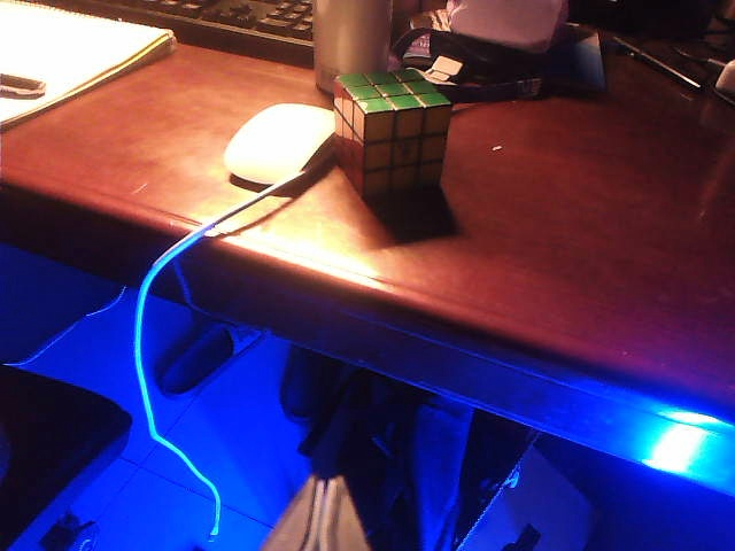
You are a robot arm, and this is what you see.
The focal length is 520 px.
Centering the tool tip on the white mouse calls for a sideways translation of 0.07 meters left.
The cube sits 0.25 meters from the gripper's fingertips.
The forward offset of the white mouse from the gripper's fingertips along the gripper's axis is 0.28 meters.
